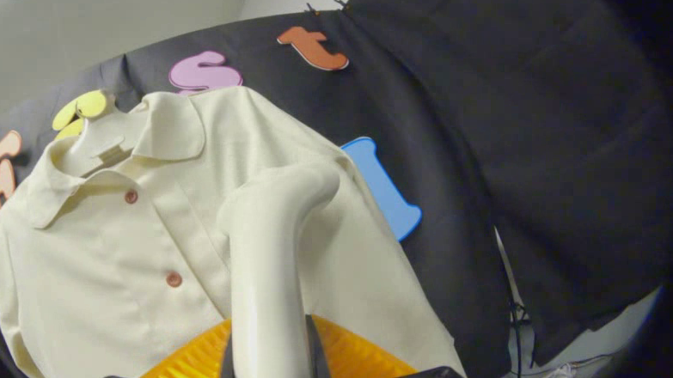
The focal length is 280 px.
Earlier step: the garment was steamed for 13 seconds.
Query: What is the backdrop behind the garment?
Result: A hanging black cloth
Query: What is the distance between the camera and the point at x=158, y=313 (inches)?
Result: 6.8 inches
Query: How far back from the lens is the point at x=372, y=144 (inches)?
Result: 29.0 inches
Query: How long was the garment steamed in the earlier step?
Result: It was steamed for 13 seconds.
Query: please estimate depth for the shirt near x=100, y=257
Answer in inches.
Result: 6.9 inches
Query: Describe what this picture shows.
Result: A cream button-up shirt hangs in front of a black cloth decorated with colourful letter shapes, with a smooth off-white object and orange gripper parts in the foreground.
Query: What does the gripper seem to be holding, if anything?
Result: It seems to be holding a smooth off-white object with a rounded, bent end.
